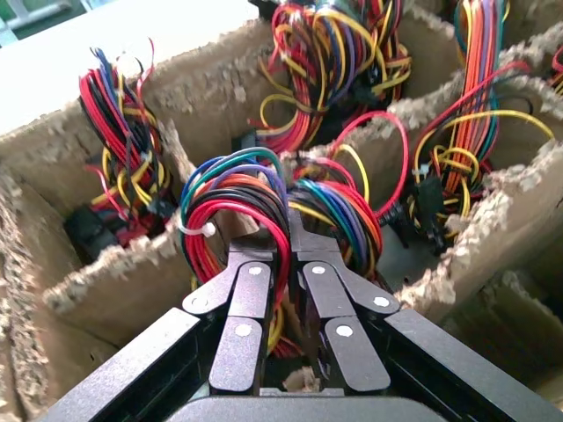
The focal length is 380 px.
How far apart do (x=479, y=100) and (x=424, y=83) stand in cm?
7.4

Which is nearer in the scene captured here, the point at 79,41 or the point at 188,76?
the point at 188,76

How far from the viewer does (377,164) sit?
0.229 meters

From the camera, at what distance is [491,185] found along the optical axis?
7.60 inches

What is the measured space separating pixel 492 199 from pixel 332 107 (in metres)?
0.114

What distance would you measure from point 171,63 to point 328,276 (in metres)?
0.179

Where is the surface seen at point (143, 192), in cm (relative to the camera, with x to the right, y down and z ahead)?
(-7.7, -1.0, 20.9)

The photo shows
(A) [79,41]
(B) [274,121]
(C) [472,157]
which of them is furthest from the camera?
(A) [79,41]

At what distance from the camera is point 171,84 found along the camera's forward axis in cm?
23.3

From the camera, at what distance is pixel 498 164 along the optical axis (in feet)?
0.748

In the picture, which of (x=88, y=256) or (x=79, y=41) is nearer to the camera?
(x=88, y=256)

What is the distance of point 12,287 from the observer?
0.517ft

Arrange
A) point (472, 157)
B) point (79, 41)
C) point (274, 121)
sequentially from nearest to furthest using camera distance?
point (472, 157), point (274, 121), point (79, 41)

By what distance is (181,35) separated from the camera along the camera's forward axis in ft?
2.306

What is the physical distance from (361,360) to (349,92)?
20.0 centimetres

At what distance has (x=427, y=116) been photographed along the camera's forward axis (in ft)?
0.741

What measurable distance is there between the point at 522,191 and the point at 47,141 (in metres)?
0.250

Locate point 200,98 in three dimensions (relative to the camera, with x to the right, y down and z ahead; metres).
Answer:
(-0.053, -0.072, 0.246)

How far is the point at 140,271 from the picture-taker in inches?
7.13

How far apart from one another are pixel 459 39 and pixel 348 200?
0.466 ft

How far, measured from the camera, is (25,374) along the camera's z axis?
0.133 meters

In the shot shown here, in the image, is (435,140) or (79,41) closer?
(435,140)

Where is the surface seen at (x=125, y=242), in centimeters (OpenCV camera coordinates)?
(-9.8, 2.0, 23.4)
